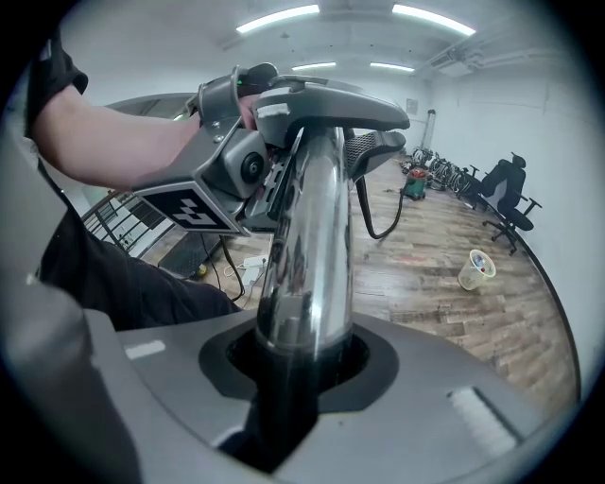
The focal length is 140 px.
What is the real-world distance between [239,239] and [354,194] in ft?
5.841

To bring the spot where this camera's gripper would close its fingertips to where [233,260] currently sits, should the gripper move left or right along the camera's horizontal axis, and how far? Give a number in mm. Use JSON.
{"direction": "left", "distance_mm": 661}

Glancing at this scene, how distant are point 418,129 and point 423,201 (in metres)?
4.417

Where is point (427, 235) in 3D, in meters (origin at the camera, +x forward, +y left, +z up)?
(1.264, -1.358, 0.023)

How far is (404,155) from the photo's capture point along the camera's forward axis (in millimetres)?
4212

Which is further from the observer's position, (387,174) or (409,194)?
(387,174)

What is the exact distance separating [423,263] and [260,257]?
1.473m

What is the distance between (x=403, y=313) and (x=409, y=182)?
194.1cm

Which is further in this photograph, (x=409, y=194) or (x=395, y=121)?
(x=409, y=194)

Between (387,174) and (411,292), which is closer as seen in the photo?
(411,292)

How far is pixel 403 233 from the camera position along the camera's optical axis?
1348 millimetres

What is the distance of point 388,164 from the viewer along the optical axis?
3.434m

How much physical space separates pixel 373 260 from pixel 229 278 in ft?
4.092

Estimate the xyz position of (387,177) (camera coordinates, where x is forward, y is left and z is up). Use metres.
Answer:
(2.647, -1.787, 1.293)

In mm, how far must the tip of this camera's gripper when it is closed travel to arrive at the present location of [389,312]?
1003

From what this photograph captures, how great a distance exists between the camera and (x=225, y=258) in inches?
51.13

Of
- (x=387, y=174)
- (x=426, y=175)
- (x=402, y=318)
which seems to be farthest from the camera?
(x=387, y=174)

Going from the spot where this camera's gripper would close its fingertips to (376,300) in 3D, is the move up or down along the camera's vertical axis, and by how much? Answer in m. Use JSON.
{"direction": "down", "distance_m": 0.377}

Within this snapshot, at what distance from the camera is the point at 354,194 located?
6.952 feet

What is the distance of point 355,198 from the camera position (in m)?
1.985

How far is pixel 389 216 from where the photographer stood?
1.593 metres

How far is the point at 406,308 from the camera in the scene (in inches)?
30.97

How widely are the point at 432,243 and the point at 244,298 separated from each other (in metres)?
1.827

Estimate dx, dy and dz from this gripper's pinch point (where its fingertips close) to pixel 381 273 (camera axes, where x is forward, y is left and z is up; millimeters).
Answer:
(926, -629, -230)

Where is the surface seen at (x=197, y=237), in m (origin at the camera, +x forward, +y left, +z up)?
(1.321, 1.130, 0.003)

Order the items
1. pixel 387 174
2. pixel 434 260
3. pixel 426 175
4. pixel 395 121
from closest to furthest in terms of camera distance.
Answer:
pixel 395 121 < pixel 434 260 < pixel 426 175 < pixel 387 174

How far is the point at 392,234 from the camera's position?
134.5cm
